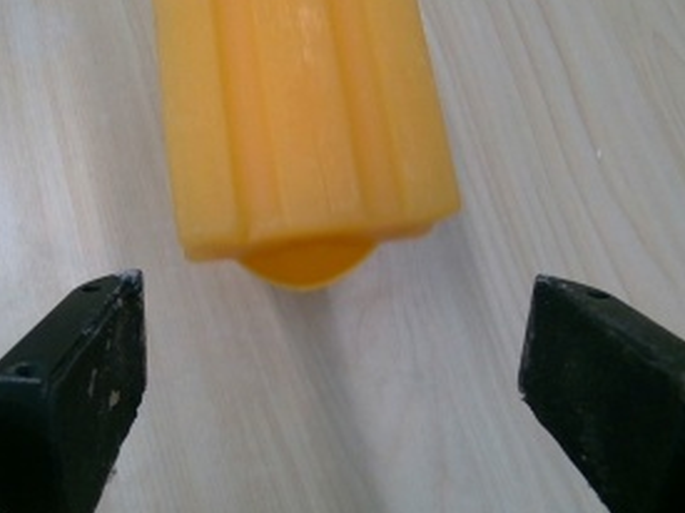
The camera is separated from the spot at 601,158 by 250 mm.
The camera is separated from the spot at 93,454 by 71 mm.
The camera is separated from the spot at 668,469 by 70 mm.
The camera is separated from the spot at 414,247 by 226 mm.
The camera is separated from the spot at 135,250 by 202 mm.
